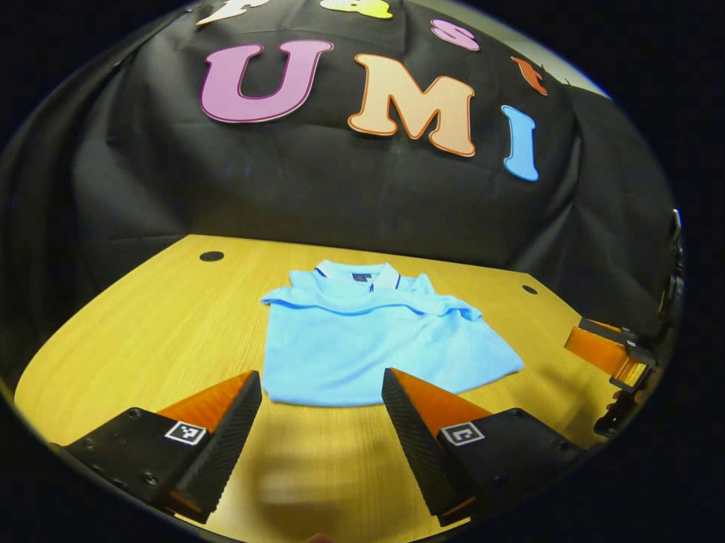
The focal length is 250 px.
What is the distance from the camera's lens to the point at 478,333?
0.32 m

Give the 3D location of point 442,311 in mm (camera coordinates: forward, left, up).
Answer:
(367, -129, -71)

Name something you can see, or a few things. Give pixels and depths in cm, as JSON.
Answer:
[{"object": "shirt", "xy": [363, 339], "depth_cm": 28.5}]

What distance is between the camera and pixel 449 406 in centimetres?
9.6

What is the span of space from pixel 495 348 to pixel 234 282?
1.394ft

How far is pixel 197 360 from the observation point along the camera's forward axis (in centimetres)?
19.0

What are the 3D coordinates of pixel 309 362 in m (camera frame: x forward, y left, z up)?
(0.229, 0.052, -0.107)

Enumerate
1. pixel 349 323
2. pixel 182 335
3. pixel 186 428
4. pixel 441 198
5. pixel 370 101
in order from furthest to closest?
pixel 441 198
pixel 370 101
pixel 349 323
pixel 182 335
pixel 186 428

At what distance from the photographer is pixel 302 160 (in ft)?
1.55

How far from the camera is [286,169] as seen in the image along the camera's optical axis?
478 millimetres

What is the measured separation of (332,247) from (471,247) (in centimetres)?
39.8

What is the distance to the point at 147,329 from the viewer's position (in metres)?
0.20

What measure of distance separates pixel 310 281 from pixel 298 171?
0.29 m

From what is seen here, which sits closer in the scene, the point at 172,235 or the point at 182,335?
the point at 182,335

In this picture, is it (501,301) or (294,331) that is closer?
(294,331)

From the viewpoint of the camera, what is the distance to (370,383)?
0.706 ft

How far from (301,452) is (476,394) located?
19.0cm

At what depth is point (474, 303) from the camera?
42.9 cm
